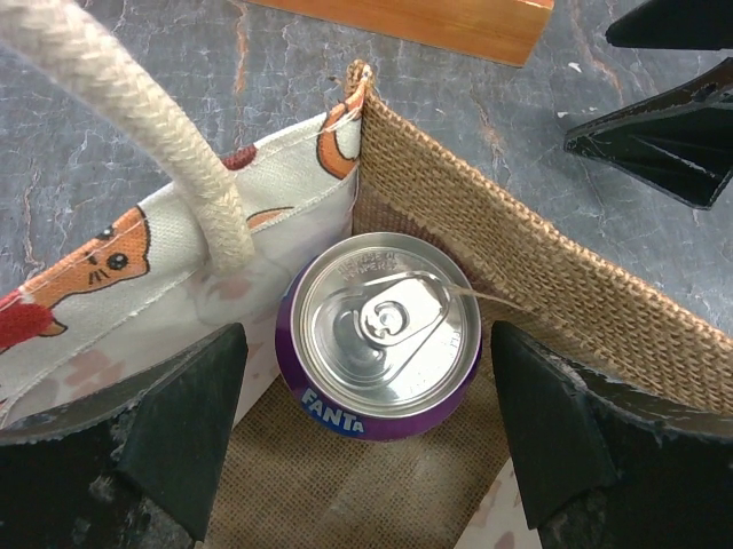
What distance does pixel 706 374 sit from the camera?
0.10m

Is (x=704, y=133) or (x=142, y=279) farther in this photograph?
(x=704, y=133)

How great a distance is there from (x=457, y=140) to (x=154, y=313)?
22.6 centimetres

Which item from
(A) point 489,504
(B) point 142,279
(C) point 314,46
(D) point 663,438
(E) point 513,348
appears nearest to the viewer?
(D) point 663,438

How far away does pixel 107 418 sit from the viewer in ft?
0.25

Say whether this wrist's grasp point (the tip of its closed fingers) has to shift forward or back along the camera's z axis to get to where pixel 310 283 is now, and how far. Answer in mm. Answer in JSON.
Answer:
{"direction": "back", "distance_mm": 18}

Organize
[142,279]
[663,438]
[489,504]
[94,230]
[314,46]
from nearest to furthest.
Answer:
[663,438] < [142,279] < [489,504] < [94,230] < [314,46]

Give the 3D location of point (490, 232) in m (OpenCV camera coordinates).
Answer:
(0.030, -0.010, 0.113)

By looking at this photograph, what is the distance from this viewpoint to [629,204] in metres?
0.28

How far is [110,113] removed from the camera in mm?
64

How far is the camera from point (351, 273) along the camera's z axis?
0.434 feet

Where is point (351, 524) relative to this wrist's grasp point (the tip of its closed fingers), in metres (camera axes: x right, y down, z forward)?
(-0.008, 0.096, 0.054)

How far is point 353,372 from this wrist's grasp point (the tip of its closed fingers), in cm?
2.8

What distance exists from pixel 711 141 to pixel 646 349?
0.15 metres

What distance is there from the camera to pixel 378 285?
0.431ft

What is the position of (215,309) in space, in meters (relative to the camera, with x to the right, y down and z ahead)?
(-0.048, 0.011, 0.136)

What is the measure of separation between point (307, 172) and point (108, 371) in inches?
3.06

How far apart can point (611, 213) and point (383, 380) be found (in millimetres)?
224

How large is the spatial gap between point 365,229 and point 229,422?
71mm

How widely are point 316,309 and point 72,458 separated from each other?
72 millimetres

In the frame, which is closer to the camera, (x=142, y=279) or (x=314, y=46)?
(x=142, y=279)

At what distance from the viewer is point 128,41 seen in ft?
0.96

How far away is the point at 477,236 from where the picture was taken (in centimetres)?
11.7

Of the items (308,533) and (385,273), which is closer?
(385,273)

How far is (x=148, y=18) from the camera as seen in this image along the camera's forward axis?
0.30 meters

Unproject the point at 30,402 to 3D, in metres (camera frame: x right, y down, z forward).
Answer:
(-0.082, 0.031, 0.106)

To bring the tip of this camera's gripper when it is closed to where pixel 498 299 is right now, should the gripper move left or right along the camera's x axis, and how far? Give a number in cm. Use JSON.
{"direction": "right", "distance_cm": 3.8}
